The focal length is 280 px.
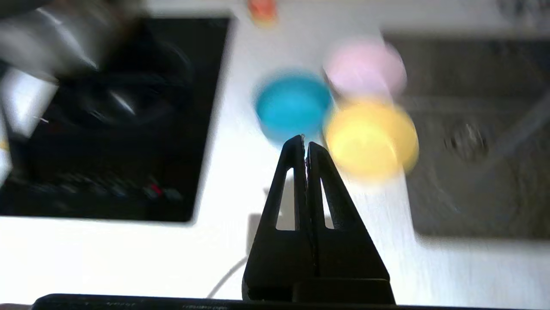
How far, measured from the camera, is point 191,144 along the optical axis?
42.6 cm

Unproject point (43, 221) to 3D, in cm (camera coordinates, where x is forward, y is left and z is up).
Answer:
(37.7, 31.8, -8.8)

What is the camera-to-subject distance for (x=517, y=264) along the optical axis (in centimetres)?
32.7

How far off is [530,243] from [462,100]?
0.223 meters

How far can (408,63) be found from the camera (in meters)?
0.484

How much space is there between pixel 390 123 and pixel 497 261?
0.702 ft

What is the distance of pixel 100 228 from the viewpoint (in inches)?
14.61

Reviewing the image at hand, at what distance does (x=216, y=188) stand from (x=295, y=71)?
0.802ft

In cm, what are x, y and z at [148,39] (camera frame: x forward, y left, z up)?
(53.5, 24.5, 22.9)

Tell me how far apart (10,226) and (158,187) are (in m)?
0.202

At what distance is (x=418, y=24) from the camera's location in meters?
0.531

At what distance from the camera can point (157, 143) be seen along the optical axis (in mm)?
429

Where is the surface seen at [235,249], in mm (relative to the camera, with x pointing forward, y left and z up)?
(355, 51, -116)

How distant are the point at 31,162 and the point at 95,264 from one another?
0.204m

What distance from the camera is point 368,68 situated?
0.474 metres

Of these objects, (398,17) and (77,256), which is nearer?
(77,256)

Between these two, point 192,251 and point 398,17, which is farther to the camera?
point 398,17

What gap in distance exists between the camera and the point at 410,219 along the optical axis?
0.359 meters

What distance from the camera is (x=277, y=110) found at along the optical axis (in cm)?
44.3

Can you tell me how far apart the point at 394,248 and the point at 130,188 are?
1.193 feet
